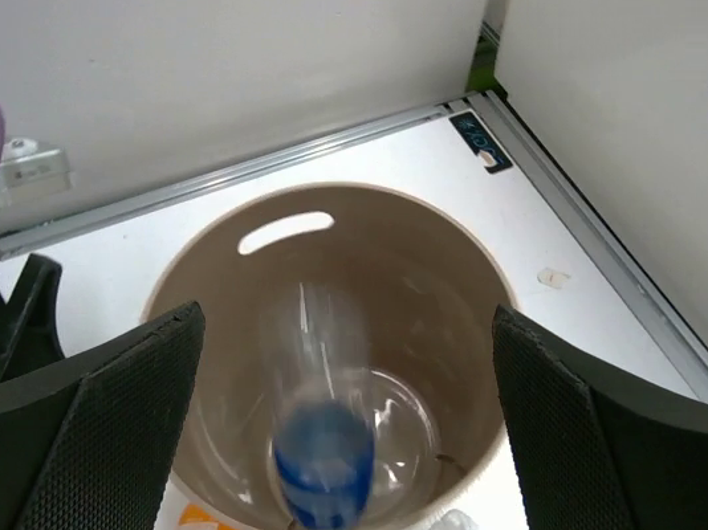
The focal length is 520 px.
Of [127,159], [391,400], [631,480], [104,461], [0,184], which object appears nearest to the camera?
[631,480]

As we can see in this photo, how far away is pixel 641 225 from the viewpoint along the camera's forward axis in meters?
0.541

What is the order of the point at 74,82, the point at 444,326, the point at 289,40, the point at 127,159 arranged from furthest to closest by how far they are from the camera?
the point at 127,159 → the point at 289,40 → the point at 74,82 → the point at 444,326

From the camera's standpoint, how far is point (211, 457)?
301 mm

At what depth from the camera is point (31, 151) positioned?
11.24 inches

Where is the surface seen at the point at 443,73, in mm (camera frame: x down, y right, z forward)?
(-268, 125, 718)

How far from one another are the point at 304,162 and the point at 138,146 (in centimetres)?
20.0

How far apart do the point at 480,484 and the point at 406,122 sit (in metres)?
0.459

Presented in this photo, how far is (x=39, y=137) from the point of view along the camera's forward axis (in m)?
0.569

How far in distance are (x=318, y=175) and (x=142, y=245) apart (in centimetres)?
22.0

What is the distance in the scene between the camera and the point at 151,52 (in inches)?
21.19

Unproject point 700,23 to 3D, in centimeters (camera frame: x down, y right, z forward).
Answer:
(-19.2, 27.5, 39.8)

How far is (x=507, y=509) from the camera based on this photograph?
429 mm

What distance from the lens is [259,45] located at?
0.577 metres

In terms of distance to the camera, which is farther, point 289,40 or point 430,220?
point 289,40

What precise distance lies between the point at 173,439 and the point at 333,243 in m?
0.224

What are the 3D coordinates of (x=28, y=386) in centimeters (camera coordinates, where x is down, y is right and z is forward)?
(2.1, -5.6, 9.0)

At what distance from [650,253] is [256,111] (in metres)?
0.488

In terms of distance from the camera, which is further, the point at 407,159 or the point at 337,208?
the point at 407,159

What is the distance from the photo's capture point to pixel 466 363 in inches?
12.88

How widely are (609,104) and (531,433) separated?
512mm

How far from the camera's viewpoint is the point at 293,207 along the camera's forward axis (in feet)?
1.043

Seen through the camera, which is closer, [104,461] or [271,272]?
[104,461]
